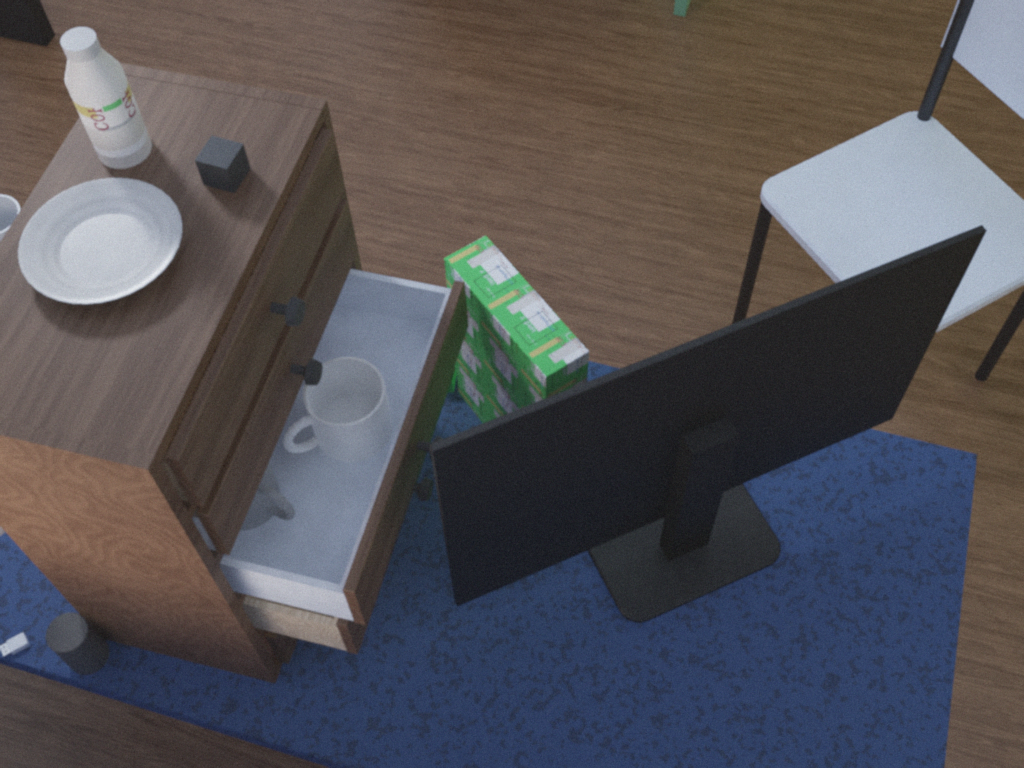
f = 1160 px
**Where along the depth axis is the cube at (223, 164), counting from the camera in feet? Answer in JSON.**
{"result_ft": 3.4}

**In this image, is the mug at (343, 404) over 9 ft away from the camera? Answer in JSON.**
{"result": false}

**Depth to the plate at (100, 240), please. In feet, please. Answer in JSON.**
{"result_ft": 3.4}

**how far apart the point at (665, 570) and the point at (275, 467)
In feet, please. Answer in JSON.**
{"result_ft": 1.6}

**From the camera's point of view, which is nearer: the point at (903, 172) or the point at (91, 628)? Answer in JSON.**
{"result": "point at (91, 628)"}

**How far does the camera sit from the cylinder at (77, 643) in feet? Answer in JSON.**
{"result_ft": 4.3}

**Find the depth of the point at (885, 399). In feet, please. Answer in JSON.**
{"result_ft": 4.5}

